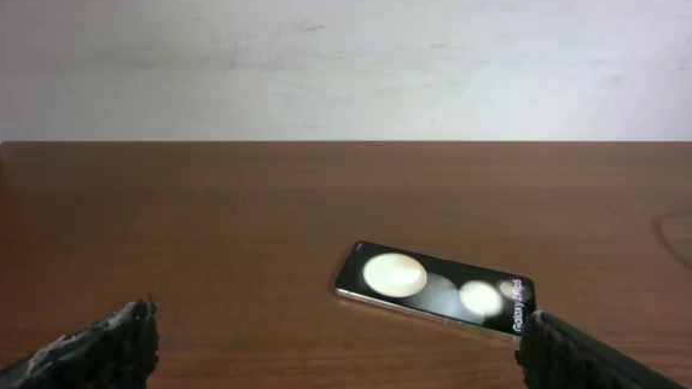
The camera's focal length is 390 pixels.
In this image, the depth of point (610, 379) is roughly 6.8 cm.
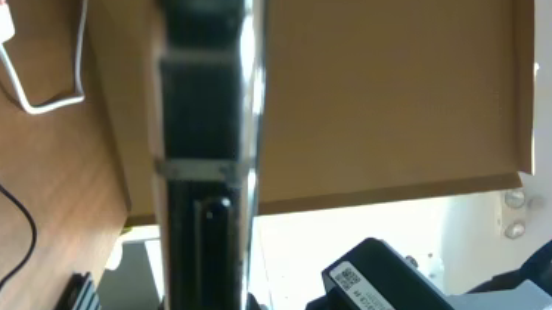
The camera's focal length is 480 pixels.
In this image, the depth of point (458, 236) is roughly 283.0 cm.
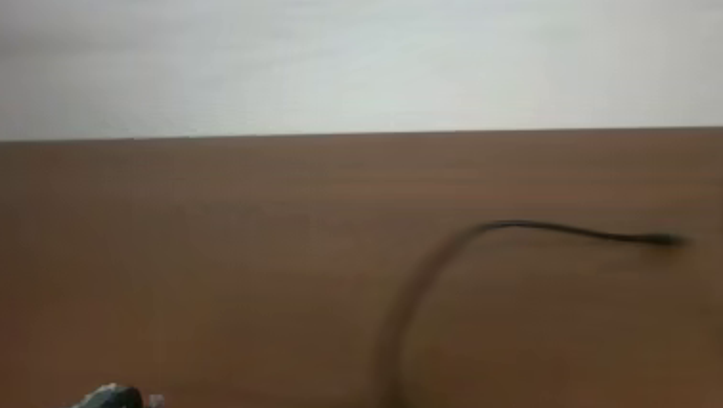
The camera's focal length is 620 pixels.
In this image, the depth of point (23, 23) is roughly 78.7 cm.
